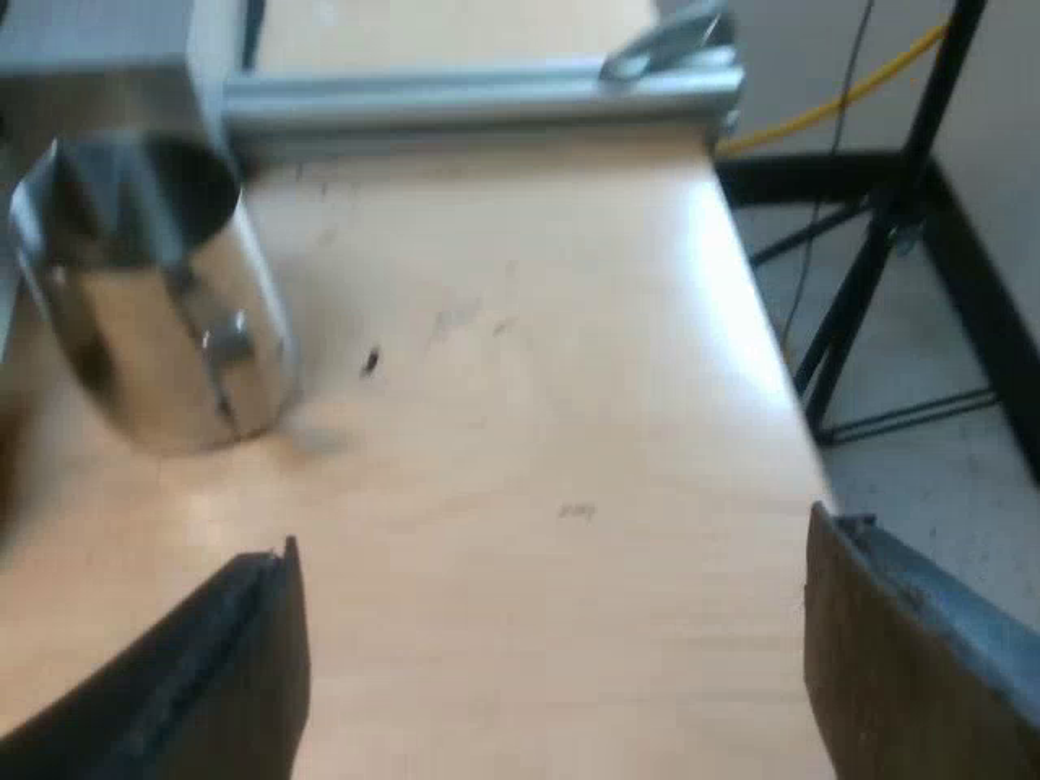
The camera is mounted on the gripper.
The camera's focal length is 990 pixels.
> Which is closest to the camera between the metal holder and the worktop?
the metal holder
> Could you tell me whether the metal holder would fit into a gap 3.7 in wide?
yep
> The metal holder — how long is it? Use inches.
4.4 in
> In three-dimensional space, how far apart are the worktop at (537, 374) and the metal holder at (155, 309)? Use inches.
5.8 in
